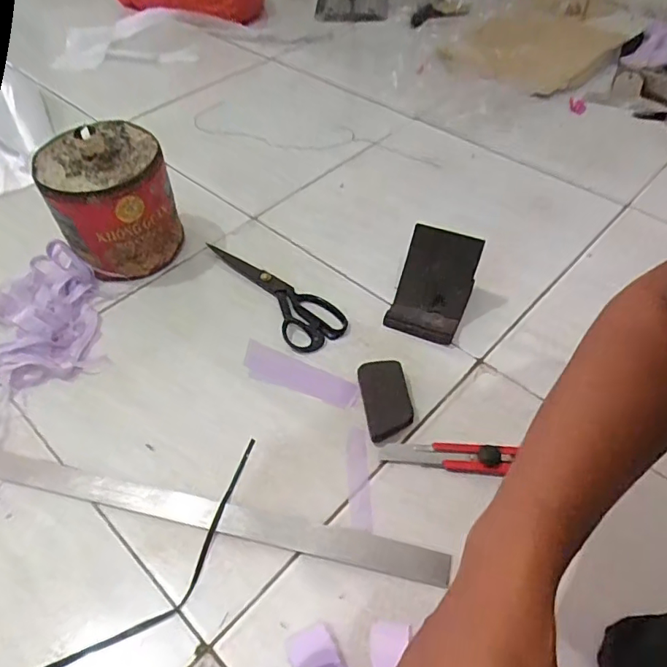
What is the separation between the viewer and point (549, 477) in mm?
301

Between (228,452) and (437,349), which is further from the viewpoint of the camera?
(437,349)

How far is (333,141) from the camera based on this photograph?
891 millimetres

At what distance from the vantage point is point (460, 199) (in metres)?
0.816

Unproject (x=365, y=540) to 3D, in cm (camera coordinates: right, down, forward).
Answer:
(2.9, 18.8, 48.1)

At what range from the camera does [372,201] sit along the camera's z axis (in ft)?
2.581

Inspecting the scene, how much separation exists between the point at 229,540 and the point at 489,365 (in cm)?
34.1

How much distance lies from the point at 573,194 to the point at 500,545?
67.3 centimetres

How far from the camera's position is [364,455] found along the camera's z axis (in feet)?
1.756

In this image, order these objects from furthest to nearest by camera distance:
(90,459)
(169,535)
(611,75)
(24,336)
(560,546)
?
(611,75) > (24,336) > (90,459) > (169,535) > (560,546)

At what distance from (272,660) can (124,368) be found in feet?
1.137

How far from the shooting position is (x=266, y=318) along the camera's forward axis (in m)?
0.648

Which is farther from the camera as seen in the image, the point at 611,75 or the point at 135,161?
the point at 611,75

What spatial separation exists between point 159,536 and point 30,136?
73.8 cm

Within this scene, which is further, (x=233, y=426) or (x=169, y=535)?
(x=233, y=426)

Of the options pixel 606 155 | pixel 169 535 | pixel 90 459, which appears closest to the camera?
pixel 169 535

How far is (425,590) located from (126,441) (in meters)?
0.328

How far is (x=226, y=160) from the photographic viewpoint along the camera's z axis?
0.900 meters

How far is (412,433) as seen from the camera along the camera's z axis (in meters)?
0.545

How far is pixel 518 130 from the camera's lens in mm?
888

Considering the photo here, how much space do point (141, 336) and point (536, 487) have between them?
0.488 meters

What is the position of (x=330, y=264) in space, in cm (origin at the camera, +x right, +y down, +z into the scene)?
(-0.4, -9.5, 72.9)

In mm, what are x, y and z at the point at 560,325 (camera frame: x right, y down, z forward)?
(285, -10, 664)
